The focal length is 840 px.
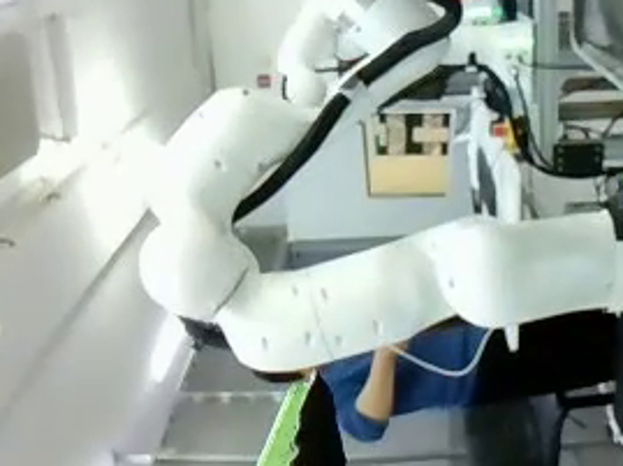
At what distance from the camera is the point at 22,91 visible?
10.248ft

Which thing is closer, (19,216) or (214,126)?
(214,126)

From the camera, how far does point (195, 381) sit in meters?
4.758

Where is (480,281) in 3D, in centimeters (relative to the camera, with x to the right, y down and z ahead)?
(17.9, 5.4, 89.1)

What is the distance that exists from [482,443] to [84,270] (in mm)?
1844

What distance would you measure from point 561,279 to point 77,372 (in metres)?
2.928

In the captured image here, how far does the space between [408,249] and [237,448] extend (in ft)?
11.583

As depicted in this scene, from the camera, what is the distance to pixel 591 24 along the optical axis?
0.869m

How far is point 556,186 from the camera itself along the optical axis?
2.367m

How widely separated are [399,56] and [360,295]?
0.900 feet

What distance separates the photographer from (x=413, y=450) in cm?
405.2

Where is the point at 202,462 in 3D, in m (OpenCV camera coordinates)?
(-0.558, 1.156, 4.147)

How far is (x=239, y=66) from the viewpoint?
585.8cm

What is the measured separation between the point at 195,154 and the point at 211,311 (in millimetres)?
180

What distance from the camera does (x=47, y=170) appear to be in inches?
132.12

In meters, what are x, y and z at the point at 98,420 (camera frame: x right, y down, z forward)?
(-0.955, 0.844, 3.651)

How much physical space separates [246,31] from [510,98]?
368.4 centimetres

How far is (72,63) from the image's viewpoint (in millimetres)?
3635

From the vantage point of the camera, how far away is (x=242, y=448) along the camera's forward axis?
13.948ft
